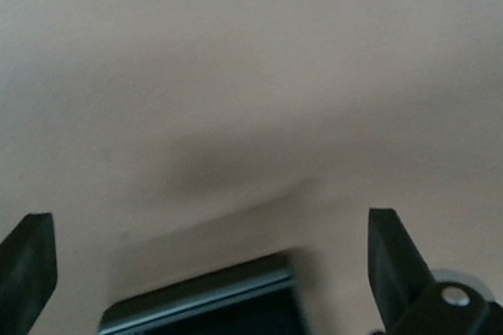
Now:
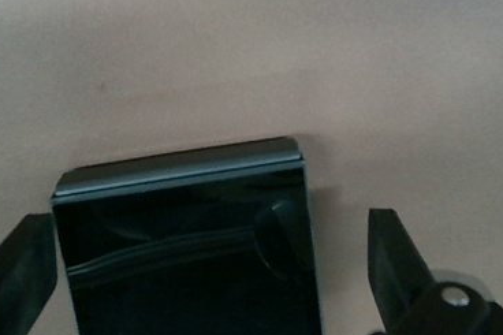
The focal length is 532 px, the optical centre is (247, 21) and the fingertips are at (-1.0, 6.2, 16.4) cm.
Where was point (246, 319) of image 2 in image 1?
out of view
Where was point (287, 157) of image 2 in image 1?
[280, 277]
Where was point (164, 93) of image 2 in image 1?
[175, 232]
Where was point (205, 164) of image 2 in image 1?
[217, 290]
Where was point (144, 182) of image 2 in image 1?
[170, 314]
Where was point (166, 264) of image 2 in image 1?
out of view
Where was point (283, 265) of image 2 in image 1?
out of view
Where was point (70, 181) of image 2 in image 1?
[110, 319]
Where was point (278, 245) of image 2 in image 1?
out of view
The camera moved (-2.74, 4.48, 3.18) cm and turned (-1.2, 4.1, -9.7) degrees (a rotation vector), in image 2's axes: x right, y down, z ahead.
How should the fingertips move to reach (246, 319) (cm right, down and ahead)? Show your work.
Match in image 1: out of view, so can't triangulate
Estimated depth ≈ 15.5 cm
Right of the camera = (x - centre x) * depth / focal length = (246 - 247) * 15.5 / 532 = 0.0 cm
Down from the camera = (y - centre y) * depth / focal length = (319 - 21) * 15.5 / 532 = 8.7 cm
Offset = (right, down, depth) - fingertips = (0.0, 8.7, 15.5) - (-1.0, 6.2, 16.4) = (1.0, 2.5, -0.9) cm
Would closing now pinch that exact spot? no
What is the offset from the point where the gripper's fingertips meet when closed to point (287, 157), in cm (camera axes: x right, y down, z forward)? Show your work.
Match in image 1: (280, 277)
Lens distortion: small
Without the rotation = (280, 277) rotated by (1.2, -4.1, 9.7) degrees = (200, 262)
Disparity in y = 262 - 157 = 105 px
Pixels from centre = 262 - 21 = 241 px
Depth = (focal length * move down - pixels from centre * move ahead) / disparity = (532 * 4.48 - 241 * 3.18) / 105 = (2383.36 - 766.38) / 105 = 1616.98 / 105 = 15.4 cm
Right of the camera = (x - centre x) * depth / focal length = (287 - 247) * 15.4 / 532 = 1.2 cm
Down from the camera = (y - centre y) * depth / focal length = (157 - 21) * 15.4 / 532 = 3.9 cm
Offset = (right, down, depth) - fingertips = (1.2, 3.9, 15.4) - (-1.0, 6.2, 16.4) = (2.2, -2.3, -1.0) cm
Would closing now pinch that exact spot? no
